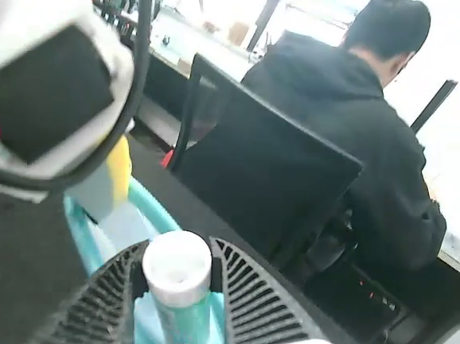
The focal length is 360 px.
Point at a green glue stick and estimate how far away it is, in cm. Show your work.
Position in the image: (180, 305)
Edges: (153, 299), (209, 299)
Span in pixels = 209 - 153 = 56 px
Actual span ≈ 2.1 cm
Distance = focal length · actual span / span in pixels = 360 · 2.1 / 56 = 13.5 cm
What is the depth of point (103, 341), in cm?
8.4
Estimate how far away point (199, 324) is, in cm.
14.2
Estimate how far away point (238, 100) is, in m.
0.74
